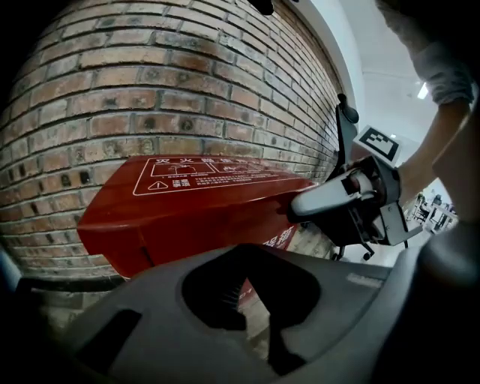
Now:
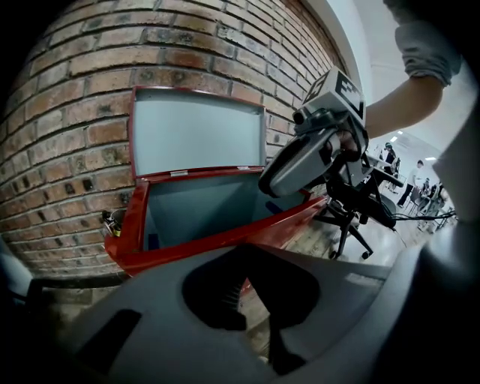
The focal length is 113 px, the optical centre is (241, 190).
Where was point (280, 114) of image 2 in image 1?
[277, 117]
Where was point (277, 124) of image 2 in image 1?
[274, 127]
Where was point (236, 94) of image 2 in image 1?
[235, 97]
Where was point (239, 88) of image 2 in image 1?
[238, 92]
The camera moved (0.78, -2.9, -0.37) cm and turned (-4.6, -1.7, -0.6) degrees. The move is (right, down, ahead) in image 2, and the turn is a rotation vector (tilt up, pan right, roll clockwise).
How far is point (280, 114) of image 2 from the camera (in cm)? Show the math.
Same point in image 1: (277, 117)
Lens distortion: too large to triangulate
Depth by eye ≈ 38.9 cm
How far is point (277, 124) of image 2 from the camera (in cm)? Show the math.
Same point in image 1: (274, 127)
Lens distortion: too large to triangulate
Depth by eye ≈ 40.4 cm
